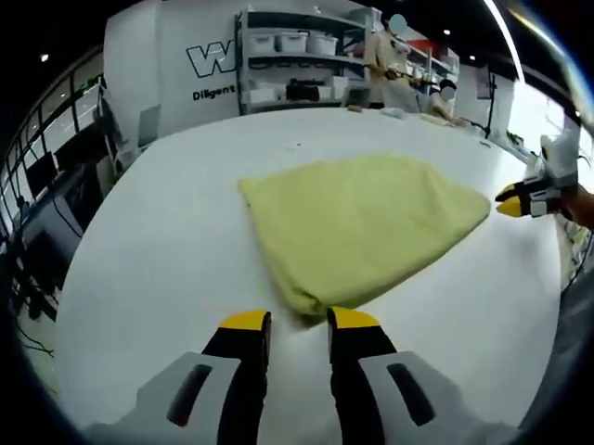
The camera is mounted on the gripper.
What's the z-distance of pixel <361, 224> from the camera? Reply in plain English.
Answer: The z-distance from the camera to pixel <361, 224> is 191 millimetres.
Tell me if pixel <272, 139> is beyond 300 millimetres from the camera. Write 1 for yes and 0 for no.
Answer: 1
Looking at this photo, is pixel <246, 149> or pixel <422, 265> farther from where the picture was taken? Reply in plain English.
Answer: Between pixel <246, 149> and pixel <422, 265>, the more distant from the lens is pixel <246, 149>.
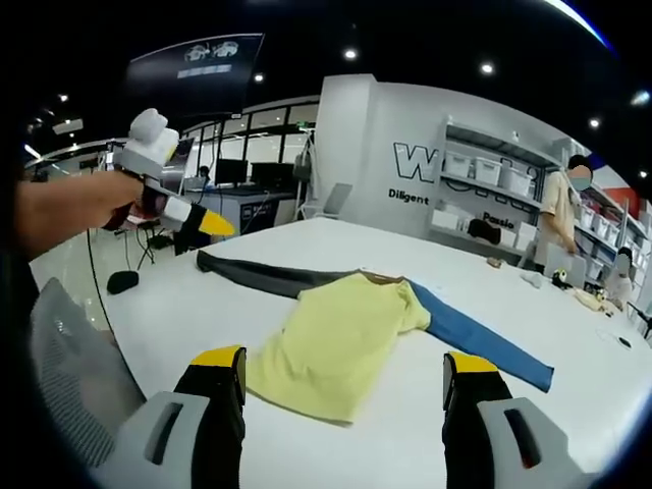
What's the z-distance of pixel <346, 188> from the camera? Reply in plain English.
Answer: The z-distance from the camera to pixel <346, 188> is 2208 millimetres.
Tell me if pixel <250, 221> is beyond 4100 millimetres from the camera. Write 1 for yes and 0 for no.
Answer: 0
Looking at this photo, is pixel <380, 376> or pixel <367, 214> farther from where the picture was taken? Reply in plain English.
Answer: Between pixel <380, 376> and pixel <367, 214>, the more distant from the lens is pixel <367, 214>.
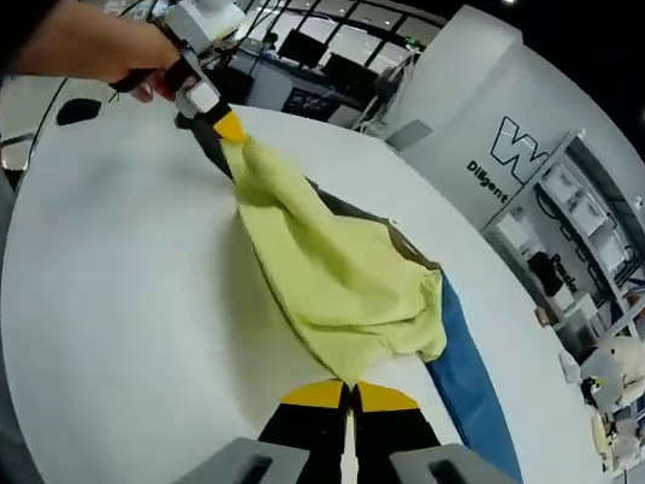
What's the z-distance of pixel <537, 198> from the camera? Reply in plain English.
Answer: The z-distance from the camera to pixel <537, 198> is 1738 millimetres.
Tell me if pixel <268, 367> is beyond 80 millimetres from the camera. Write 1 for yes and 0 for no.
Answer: 1
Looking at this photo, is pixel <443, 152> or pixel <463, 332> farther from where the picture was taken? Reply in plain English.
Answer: Between pixel <443, 152> and pixel <463, 332>, the more distant from the lens is pixel <443, 152>.
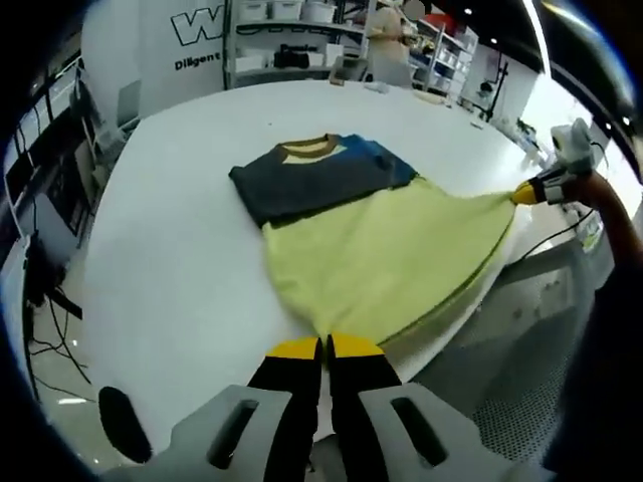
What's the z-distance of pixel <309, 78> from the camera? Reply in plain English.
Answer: The z-distance from the camera to pixel <309, 78> is 2106 millimetres.
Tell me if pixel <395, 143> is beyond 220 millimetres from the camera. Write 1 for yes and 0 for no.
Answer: 1
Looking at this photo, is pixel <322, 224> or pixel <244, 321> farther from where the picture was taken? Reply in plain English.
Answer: Between pixel <322, 224> and pixel <244, 321>, the more distant from the lens is pixel <322, 224>.
